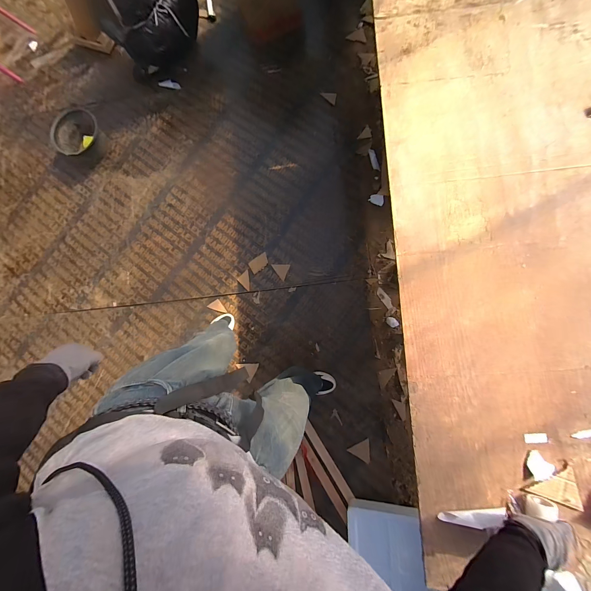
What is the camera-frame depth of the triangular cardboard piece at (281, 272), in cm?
136.1
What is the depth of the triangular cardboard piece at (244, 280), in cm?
138.3
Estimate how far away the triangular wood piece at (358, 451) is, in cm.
128.4
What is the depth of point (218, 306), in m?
1.388
